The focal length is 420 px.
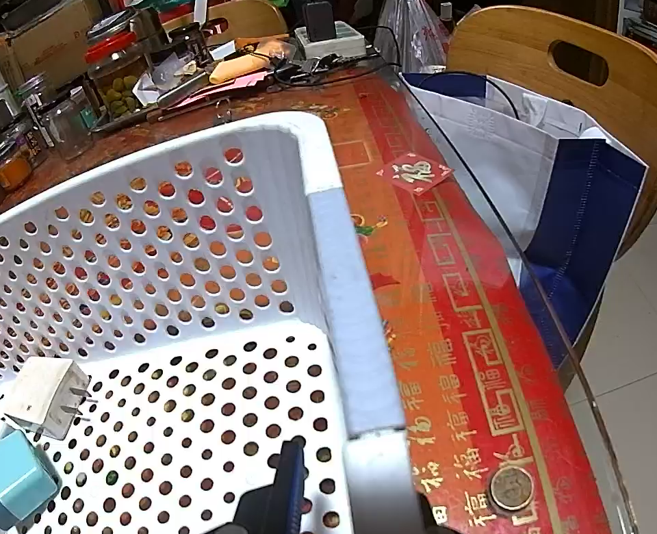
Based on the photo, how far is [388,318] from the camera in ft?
0.80

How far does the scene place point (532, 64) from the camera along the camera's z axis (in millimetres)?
517

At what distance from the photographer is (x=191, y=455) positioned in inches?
7.35

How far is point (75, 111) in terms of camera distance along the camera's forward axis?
0.55m

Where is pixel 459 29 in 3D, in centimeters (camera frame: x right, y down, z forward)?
(20.1, -38.5, 57.1)

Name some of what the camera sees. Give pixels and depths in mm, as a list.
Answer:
- coin (512, 487): 163 mm
- light-blue charger (12, 485): 156 mm
- white charger (50, 396): 202 mm

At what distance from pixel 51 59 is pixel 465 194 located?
1109mm

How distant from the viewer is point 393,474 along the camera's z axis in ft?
0.20

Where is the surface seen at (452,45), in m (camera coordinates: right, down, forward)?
(0.193, -0.364, 0.591)

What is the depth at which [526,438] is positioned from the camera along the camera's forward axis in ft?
0.59

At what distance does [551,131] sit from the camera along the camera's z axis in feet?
1.68

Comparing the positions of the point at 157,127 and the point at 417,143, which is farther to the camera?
the point at 157,127

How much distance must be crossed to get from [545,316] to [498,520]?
126 mm

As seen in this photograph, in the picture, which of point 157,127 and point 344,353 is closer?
point 344,353

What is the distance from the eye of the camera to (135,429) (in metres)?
0.20

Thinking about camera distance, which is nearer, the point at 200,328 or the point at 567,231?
the point at 200,328

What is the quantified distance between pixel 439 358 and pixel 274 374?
0.292 feet

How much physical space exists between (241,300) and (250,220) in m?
0.05
